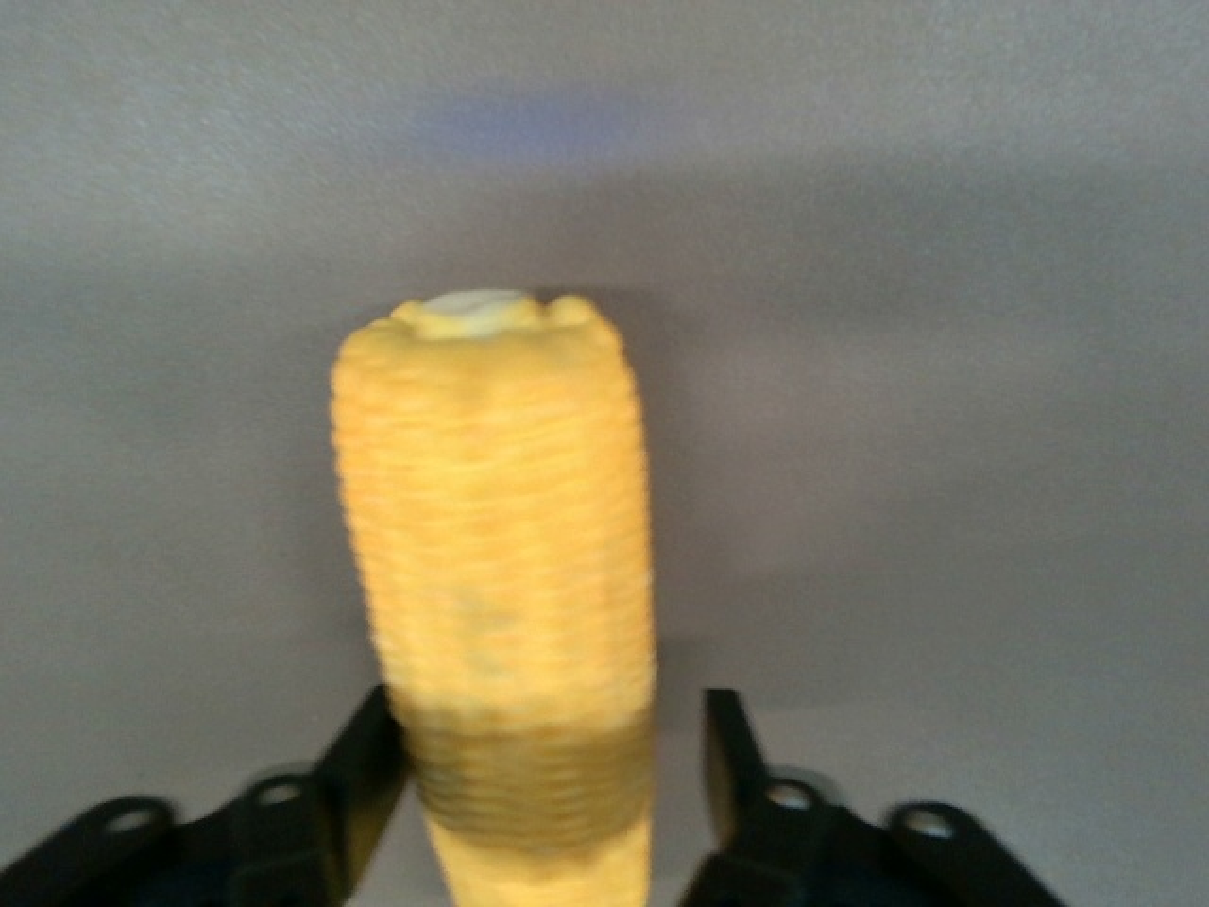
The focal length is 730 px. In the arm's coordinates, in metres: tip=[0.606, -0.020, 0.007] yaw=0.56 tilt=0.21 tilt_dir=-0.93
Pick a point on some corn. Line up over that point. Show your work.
Corn: at (488, 424)
Spot straight below the gripper: (561, 722)
Gap right in the picture ≈ -0.006 m
Gap up in the picture ≈ 0.081 m
Picture right, in the arm's axes = (cos(yaw), sin(yaw)) = (cos(0.56), sin(0.56)) = (0.847, 0.531)
Picture up, in the arm's axes = (-sin(yaw), cos(yaw)) = (-0.531, 0.847)
Move = gap right × picture right + gap up × picture up = -0.006 × (0.847, 0.531) + 0.081 × (-0.531, 0.847) = (-0.048, 0.065) m
Target = tip + move = (0.606, -0.020) + (-0.048, 0.065) = (0.558, 0.045) m
Length of the move = √((-0.048)² + 0.065²) = 0.081 m
Lined up before the move (within 0.02 m)? 0.081 ≥ 0.02, so no
